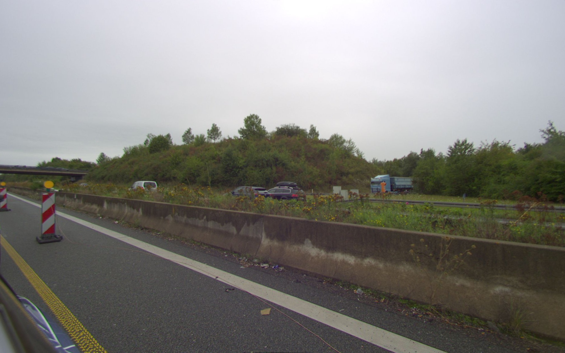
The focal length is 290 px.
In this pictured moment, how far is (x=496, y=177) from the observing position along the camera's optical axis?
1301 inches

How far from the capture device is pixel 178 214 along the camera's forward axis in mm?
7860

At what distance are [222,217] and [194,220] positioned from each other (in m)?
1.14

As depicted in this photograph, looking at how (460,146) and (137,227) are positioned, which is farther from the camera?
(460,146)

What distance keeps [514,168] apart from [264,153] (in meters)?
46.6

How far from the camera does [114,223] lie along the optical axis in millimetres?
10186

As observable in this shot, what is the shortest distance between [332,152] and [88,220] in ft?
213

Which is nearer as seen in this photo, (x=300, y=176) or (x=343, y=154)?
(x=300, y=176)

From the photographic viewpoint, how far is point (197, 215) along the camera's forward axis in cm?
711

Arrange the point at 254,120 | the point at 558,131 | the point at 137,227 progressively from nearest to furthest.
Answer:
the point at 137,227 < the point at 558,131 < the point at 254,120

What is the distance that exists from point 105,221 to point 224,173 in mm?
48556

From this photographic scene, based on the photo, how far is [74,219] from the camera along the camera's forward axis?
38.3 feet

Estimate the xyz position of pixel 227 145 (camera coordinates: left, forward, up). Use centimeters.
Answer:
(1284, 7396, 740)

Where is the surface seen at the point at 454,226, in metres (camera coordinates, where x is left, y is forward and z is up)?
(-2.79, 4.64, -0.79)

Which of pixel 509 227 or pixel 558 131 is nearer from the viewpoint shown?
pixel 509 227

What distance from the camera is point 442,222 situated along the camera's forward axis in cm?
479

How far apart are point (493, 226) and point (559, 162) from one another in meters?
30.1

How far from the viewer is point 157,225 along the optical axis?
8.40 meters

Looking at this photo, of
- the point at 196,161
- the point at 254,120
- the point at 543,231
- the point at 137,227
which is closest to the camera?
the point at 543,231

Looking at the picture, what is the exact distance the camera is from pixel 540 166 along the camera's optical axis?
2676 centimetres

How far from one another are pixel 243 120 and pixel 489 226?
78.3m

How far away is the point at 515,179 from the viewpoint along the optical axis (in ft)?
94.5

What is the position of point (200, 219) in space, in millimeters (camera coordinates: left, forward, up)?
(1832, 6950, -1011)
